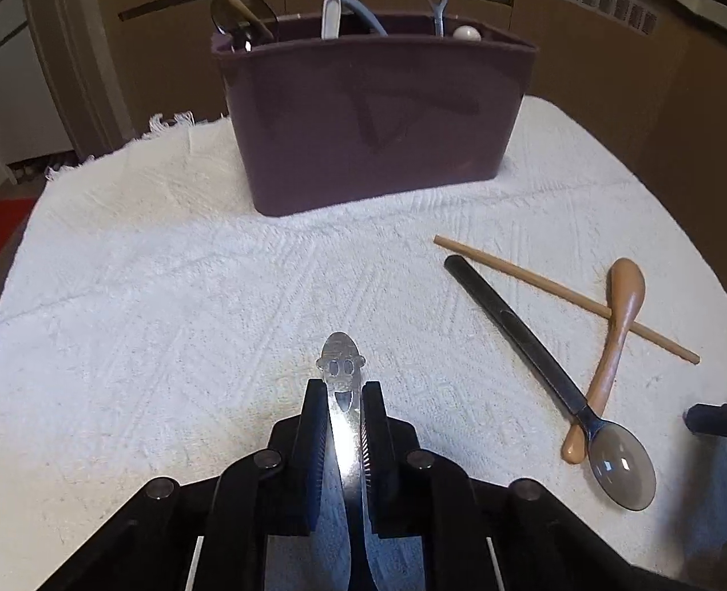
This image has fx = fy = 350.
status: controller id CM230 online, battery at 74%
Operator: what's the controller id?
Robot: CM230
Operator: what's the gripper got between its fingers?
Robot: a shiny silver utensil
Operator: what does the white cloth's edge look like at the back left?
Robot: frayed with loose threads
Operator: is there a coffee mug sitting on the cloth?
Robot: no, there's no coffee mug on the cloth.
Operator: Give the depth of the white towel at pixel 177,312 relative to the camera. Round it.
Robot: 16 cm or so.
